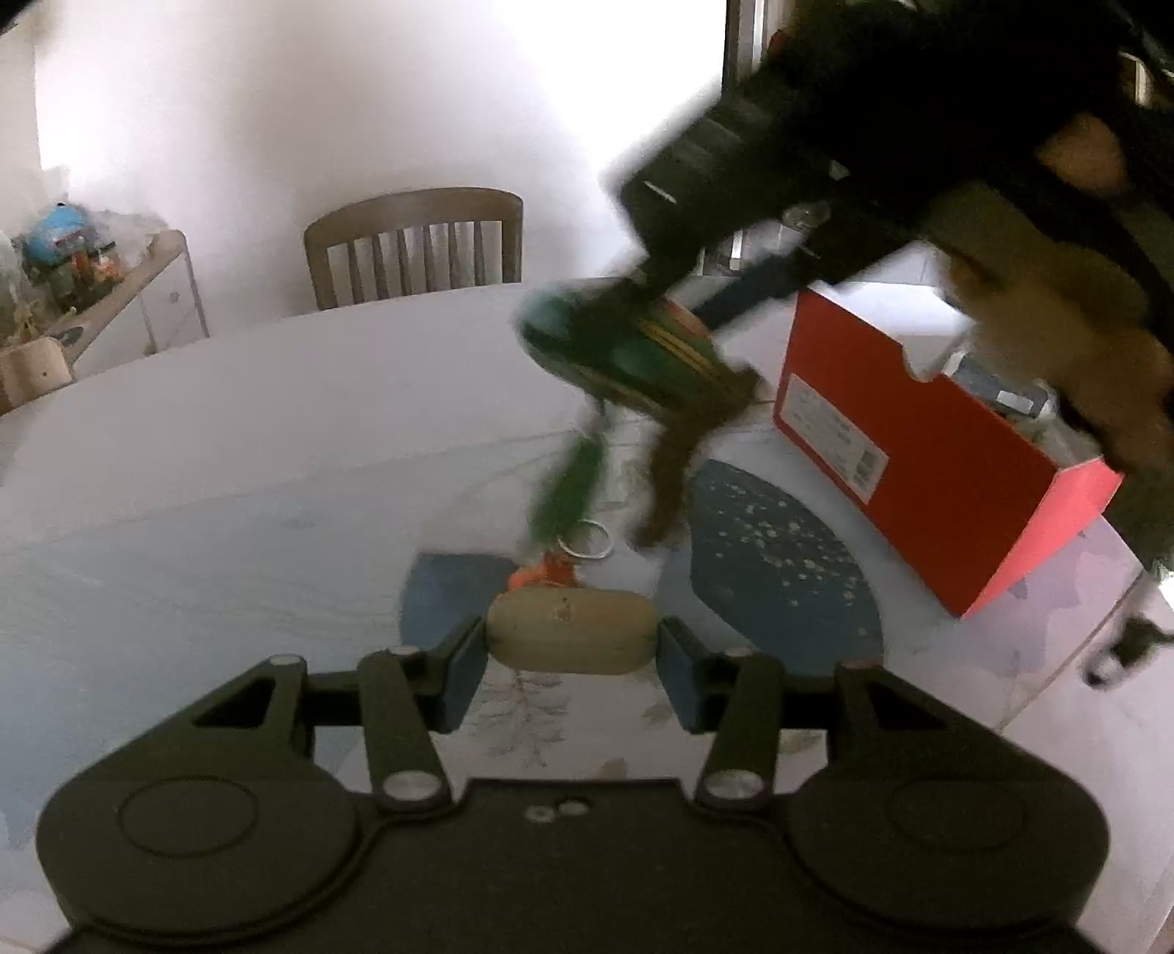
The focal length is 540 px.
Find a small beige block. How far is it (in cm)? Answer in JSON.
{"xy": [536, 627], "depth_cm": 12.0}
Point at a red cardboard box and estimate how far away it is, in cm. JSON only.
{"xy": [963, 494], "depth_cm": 21.8}
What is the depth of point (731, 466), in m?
0.325
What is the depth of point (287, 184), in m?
0.863
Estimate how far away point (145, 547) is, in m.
0.259
